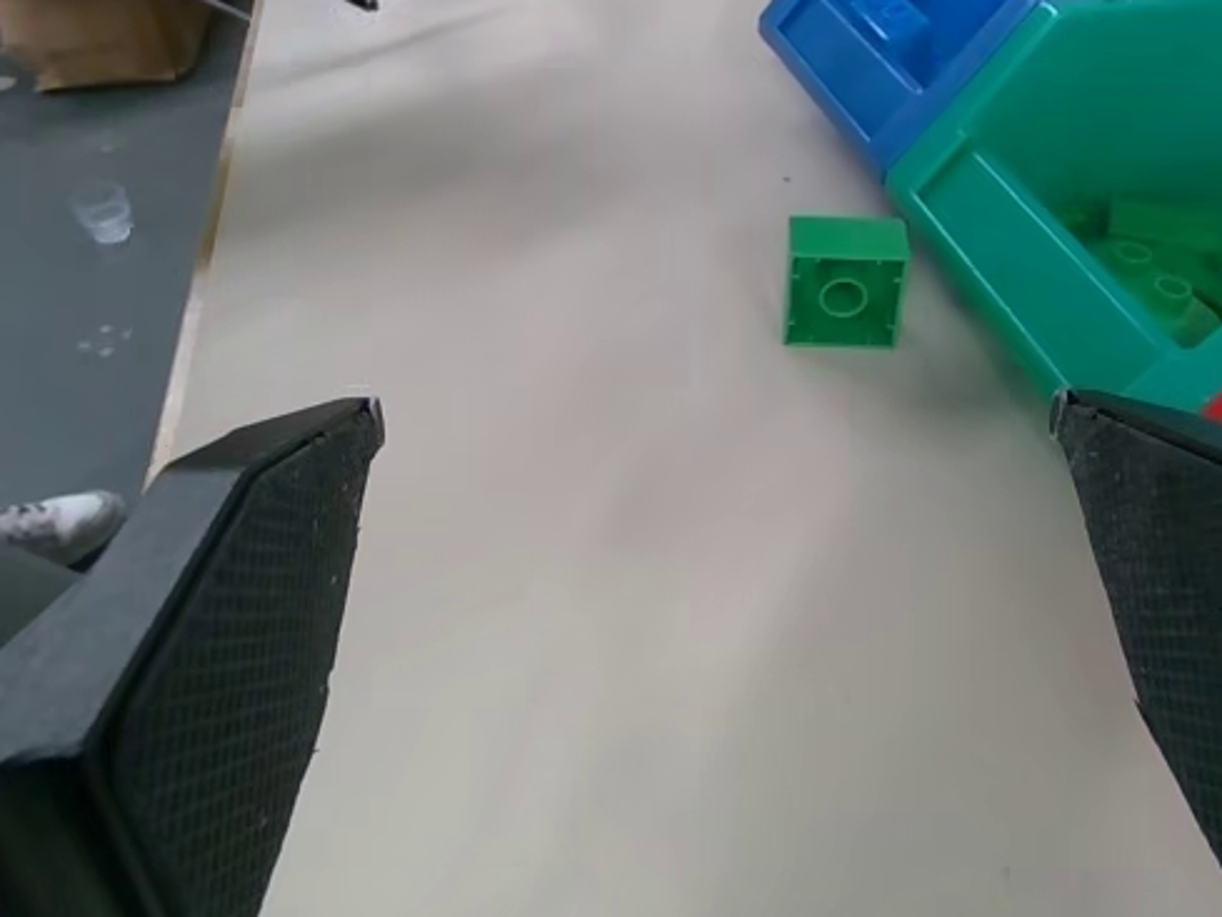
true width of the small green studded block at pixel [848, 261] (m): 0.031
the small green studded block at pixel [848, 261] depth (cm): 26.7
